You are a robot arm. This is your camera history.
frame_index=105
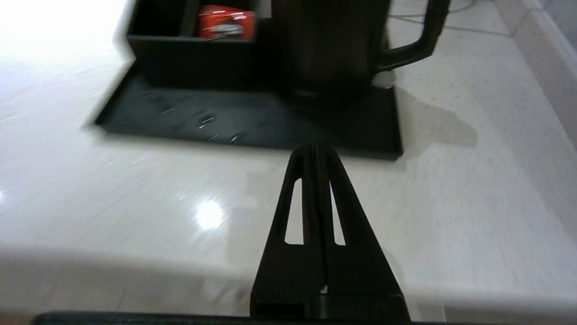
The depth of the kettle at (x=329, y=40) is 28 centimeters.
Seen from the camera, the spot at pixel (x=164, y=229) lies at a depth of 29 centimeters.
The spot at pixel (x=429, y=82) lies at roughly 39 centimeters from the camera.
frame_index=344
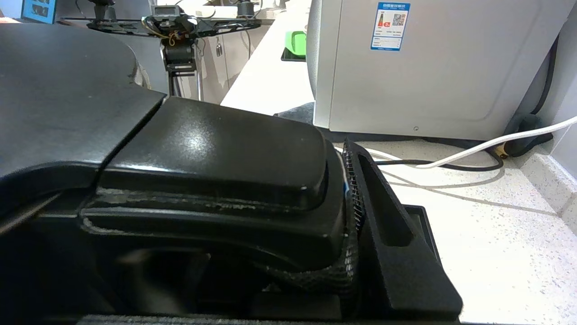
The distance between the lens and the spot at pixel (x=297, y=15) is 136 centimeters.
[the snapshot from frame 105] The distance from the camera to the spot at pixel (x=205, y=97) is 38 centimeters.
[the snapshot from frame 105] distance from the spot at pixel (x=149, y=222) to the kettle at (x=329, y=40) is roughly 25 centimeters
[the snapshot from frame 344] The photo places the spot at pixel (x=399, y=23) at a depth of 41 centimeters.
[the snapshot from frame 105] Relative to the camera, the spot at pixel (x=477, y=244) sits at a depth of 27 centimeters.
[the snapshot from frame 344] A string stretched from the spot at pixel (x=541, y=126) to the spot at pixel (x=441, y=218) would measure 24 centimeters.
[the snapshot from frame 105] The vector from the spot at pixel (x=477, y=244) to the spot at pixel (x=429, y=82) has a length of 22 centimeters.
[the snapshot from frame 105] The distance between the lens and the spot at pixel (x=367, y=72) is 33 centimeters.
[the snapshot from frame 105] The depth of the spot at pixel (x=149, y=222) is 29 centimeters.
